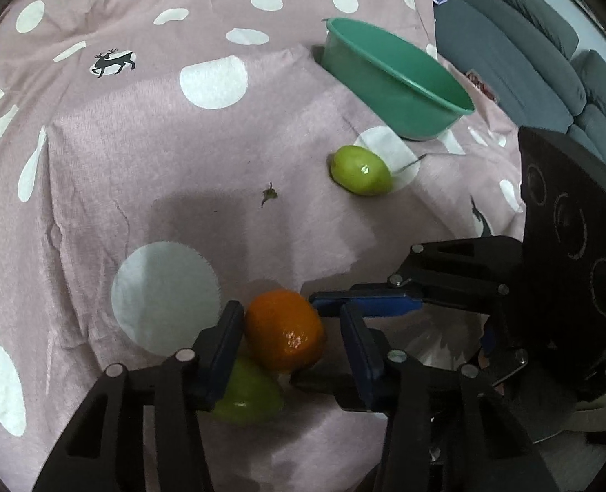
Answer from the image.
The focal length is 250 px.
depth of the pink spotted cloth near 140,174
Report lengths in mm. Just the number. 147
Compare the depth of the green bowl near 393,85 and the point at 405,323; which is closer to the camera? point at 405,323
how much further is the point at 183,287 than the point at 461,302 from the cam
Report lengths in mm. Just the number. 21
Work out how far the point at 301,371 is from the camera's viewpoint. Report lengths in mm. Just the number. 104
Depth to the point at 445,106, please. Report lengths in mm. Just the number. 181
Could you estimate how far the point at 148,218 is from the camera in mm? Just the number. 141
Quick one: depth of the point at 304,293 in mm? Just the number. 153
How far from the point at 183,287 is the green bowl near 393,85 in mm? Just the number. 233
